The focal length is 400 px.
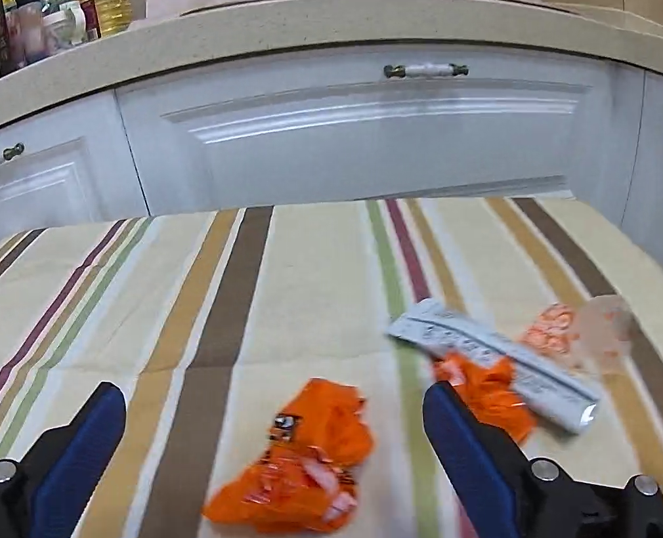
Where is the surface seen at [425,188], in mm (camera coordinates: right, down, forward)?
(139, -117, 577)

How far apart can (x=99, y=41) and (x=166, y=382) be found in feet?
1.294

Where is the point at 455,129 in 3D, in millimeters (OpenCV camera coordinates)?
(181, -197, 537)

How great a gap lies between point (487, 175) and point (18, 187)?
690mm

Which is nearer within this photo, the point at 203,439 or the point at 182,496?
the point at 182,496

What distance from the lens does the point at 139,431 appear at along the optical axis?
0.640 ft

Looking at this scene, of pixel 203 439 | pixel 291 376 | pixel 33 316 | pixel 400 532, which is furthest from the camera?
pixel 33 316

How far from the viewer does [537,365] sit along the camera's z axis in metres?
0.190

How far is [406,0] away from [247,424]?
480 mm

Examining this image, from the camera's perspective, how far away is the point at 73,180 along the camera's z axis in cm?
44.4

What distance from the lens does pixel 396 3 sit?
411mm

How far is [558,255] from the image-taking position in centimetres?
31.2

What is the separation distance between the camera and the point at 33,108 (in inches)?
14.68

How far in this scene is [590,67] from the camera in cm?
51.7

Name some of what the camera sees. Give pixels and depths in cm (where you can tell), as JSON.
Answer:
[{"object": "grey-white printed packet", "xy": [491, 357]}, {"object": "counter", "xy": [170, 314], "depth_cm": 28.1}]

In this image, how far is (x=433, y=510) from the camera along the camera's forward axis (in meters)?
0.154

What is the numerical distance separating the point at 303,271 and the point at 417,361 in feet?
0.409

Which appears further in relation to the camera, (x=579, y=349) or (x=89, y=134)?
(x=89, y=134)
